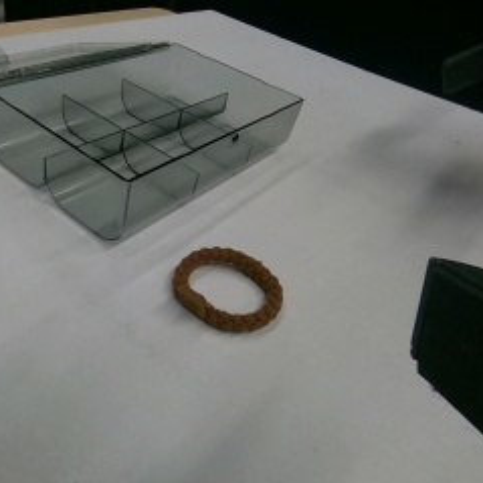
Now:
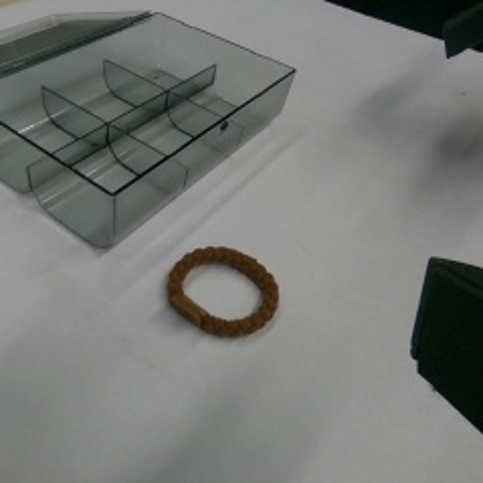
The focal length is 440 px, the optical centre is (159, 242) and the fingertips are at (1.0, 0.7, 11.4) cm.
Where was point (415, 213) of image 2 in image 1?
[413, 238]
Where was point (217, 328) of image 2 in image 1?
[221, 321]
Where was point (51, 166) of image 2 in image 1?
[68, 162]
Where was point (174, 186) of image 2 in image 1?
[184, 192]
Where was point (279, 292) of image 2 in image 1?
[283, 294]
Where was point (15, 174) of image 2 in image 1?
[30, 170]
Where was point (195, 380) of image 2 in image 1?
[197, 369]
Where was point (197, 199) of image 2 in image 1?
[204, 207]
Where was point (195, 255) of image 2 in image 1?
[202, 253]
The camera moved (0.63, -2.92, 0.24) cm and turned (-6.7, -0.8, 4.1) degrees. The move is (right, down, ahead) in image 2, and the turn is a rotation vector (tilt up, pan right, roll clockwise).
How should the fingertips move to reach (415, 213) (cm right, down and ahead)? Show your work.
Match in image 1: (413, 238)
Lens distortion: small
Corrected for the turn = (413, 238) rotated by (6.7, 0.8, -4.1) degrees = (421, 167)
Parallax in y = 167 - 213 = -46 px
Pixels from centre = 167 - 242 = -75 px
Depth = (focal length × move down - pixels from centre × move ahead) / parallax = (440 × (-2.92) - (-75) × 0.24) / (-46) = (-1284.8 - (-18)) / (-46) = -1266.8 / (-46) = 27.5 cm
Right of the camera = (x - centre x) × depth / focal length = (415 - 159) × 27.5 / 440 = 16.0 cm
Down from the camera = (y - centre y) × depth / focal length = (213 - 242) × 27.5 / 440 = -1.8 cm
Offset = (right, down, depth) - fingertips = (16.0, -1.8, 27.5) - (1.0, 0.7, 11.4) = (15.0, -2.5, 16.1) cm
Would closing now pinch that exact spot? no
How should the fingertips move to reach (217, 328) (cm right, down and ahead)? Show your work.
Match in image 1: (221, 321)
Lens distortion: small
Corrected for the turn = (221, 321) rotated by (6.7, 0.8, -4.1) degrees = (230, 264)
Parallax in y = 264 - 328 = -64 px
Pixels from centre = 264 - 242 = 22 px
Depth = (focal length × move down - pixels from centre × move ahead) / parallax = (440 × (-2.92) - 22 × 0.24) / (-64) = (-1284.8 - 5.28) / (-64) = -1290.08 / (-64) = 20.2 cm
Right of the camera = (x - centre x) × depth / focal length = (217 - 159) × 20.2 / 440 = 2.7 cm
Down from the camera = (y - centre y) × depth / focal length = (328 - 242) × 20.2 / 440 = 3.9 cm
Offset = (right, down, depth) - fingertips = (2.7, 3.9, 20.2) - (1.0, 0.7, 11.4) = (1.7, 3.2, 8.8) cm
Would closing now pinch that exact spot? no
